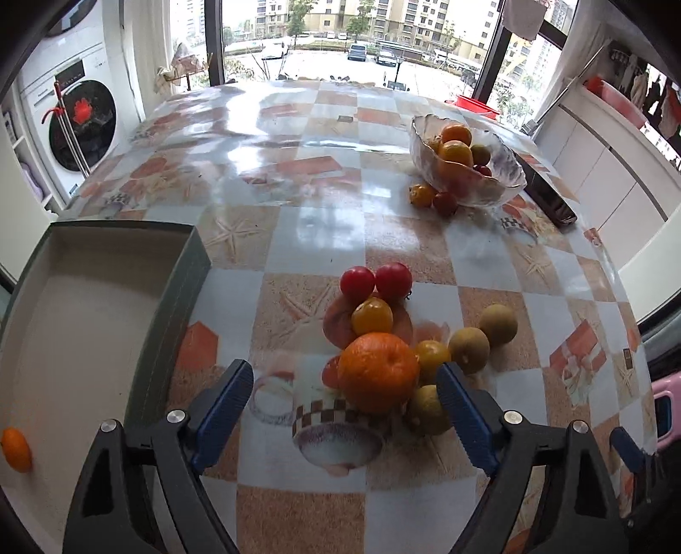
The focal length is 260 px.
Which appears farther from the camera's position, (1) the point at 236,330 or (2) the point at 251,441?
(1) the point at 236,330

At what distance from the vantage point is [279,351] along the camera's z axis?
140mm

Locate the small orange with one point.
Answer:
[16,449]

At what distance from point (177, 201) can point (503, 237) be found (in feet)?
0.99

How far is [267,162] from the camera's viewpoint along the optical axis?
0.23m

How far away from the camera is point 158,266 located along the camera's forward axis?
0.15 m

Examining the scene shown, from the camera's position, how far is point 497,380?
0.464 ft

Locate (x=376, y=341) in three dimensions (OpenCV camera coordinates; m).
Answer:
(0.015, 0.022, 0.116)

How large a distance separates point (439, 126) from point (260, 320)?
263 millimetres

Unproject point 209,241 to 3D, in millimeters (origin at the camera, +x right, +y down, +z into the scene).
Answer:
(-98, -37, 173)

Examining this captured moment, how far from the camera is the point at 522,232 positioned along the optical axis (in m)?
0.22

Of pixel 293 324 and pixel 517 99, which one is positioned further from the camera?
pixel 517 99

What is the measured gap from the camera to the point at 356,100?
1.130 ft

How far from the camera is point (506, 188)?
0.18 m

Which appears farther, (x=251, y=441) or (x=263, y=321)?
(x=263, y=321)

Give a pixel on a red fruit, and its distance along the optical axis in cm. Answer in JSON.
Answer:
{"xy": [357, 284], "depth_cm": 14.8}

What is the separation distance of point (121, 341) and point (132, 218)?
0.408ft

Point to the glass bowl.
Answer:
(502, 181)

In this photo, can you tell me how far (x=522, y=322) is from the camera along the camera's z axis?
166mm

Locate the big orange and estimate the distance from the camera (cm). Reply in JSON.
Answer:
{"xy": [378, 373], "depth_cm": 10.7}

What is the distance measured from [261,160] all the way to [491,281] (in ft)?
0.78
